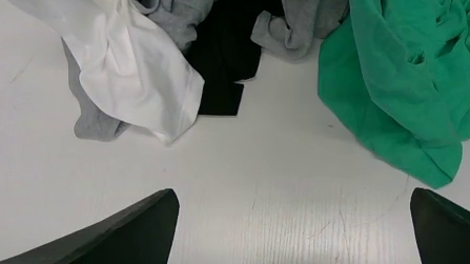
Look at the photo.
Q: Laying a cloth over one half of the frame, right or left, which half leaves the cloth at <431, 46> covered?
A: Right
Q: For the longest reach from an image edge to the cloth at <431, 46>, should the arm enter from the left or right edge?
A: Left
